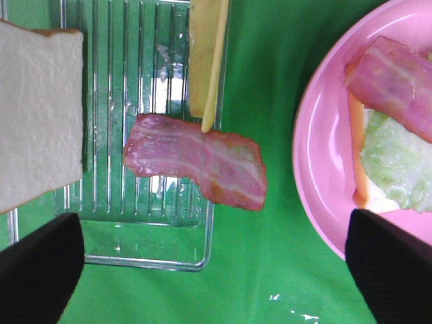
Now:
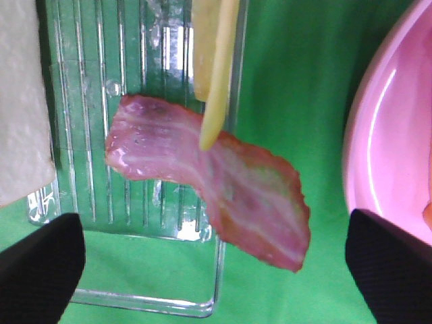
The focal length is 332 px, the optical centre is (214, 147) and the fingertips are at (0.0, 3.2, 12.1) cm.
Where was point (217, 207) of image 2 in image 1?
[209, 182]
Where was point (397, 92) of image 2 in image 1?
[325, 111]
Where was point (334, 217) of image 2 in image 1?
[291, 202]
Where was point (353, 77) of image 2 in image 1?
[296, 101]
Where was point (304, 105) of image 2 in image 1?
[265, 120]
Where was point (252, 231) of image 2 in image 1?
[232, 190]
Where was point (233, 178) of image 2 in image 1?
[219, 157]
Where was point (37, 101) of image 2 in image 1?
[77, 117]
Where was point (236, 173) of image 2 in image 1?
[221, 153]
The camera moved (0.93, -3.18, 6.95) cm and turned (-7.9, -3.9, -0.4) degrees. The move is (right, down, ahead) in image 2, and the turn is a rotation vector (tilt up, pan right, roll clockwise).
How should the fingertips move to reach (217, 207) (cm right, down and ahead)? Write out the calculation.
Same point in image 1: (209, 182)
Lens distortion: small
With the camera's turn undone = (209, 182) rotated by (7.9, 3.9, 0.4) degrees = (232, 136)
Shift in y = 136 - 207 = -71 px
Pixels from centre = 136 - 147 = -11 px
Depth = (focal length * move down - pixels from centre * move ahead) / shift = (332 * (-3.18) - (-11) * 6.95) / (-71) = (-1055.76 - (-76.45)) / (-71) = -979.31 / (-71) = 13.8 cm
Right of the camera = (x - centre x) * depth / focal length = (217 - 214) * 13.8 / 332 = 0.1 cm
Down from the camera = (y - centre y) * depth / focal length = (207 - 147) * 13.8 / 332 = 2.5 cm
Offset = (right, down, depth) - fingertips = (0.1, 2.5, 13.8) - (0.0, 3.2, 12.1) = (0.1, -0.7, 1.7) cm
Between the fingers? no
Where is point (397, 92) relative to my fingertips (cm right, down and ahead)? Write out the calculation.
Same point in image 1: (325, 111)
Lens distortion: small
With the camera's turn undone = (325, 111) rotated by (7.9, 3.9, 0.4) degrees = (354, 63)
Shift in x = 354 - 397 = -43 px
Pixels from centre = 354 - 214 = 140 px
Depth = (focal length * move right - pixels from centre * move ahead) / shift = (332 * 0.93 - 140 * 6.95) / (-43) = (308.76 - 973) / (-43) = -664.24 / (-43) = 15.4 cm
Right of the camera = (x - centre x) * depth / focal length = (397 - 214) * 15.4 / 332 = 8.5 cm
Down from the camera = (y - centre y) * depth / focal length = (92 - 147) * 15.4 / 332 = -2.6 cm
Offset = (right, down, depth) - fingertips = (8.5, -2.6, 15.4) - (0.0, 3.2, 12.1) = (8.5, -5.8, 3.3) cm
Between the fingers? no
